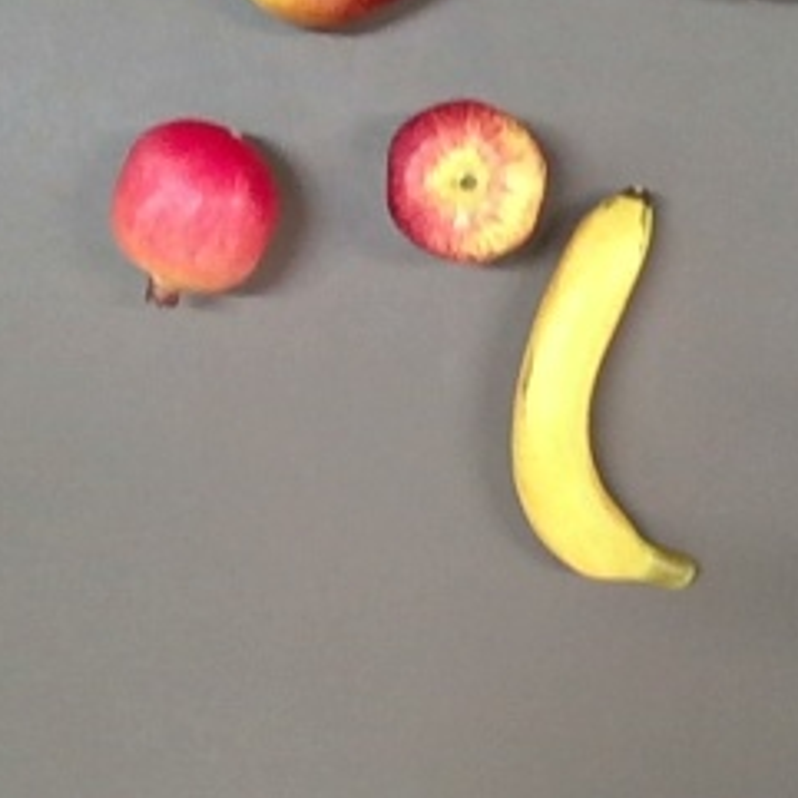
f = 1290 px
Let's figure out how wide the apple at pixel column 465, row 160 is. Report lengths in cm. Roughly is fine. Maybe 7 cm.
distance the apple at pixel column 465, row 160 and the banana at pixel column 567, row 501
Report lengths in cm. Roughly is fine. They're about 17 cm apart.
Find the distance between the banana and the camera. Report lengths in cm. Roughly is fine. It's roughly 60 cm from the lens.
